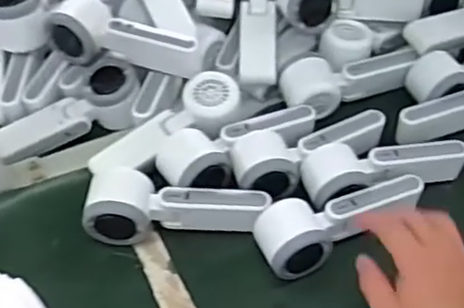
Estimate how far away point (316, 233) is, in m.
0.552
